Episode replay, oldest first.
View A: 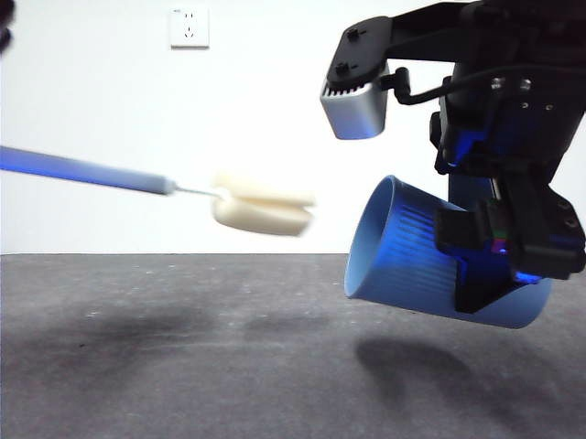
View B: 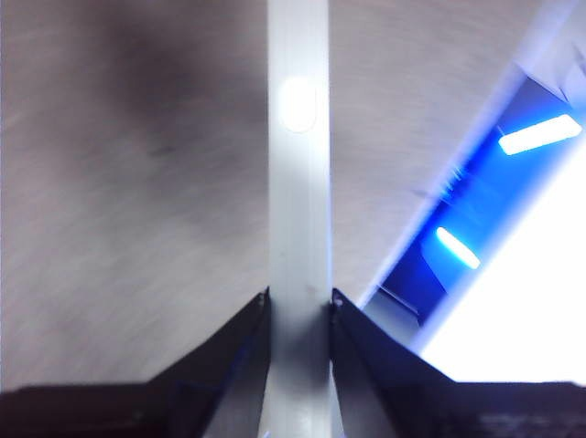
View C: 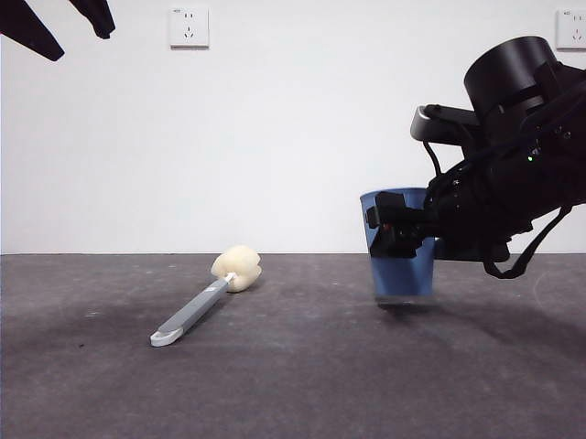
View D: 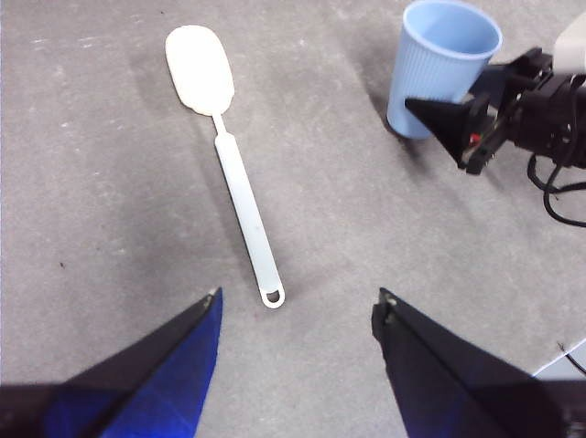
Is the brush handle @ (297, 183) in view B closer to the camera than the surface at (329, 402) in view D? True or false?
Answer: true
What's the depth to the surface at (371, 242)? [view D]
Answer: 15.4 inches
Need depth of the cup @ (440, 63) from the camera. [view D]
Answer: 13.6 inches
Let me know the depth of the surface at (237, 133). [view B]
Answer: 9.9 inches
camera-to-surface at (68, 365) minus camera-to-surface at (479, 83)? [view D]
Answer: -2.9 inches
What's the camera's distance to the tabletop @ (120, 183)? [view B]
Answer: 10.2 inches
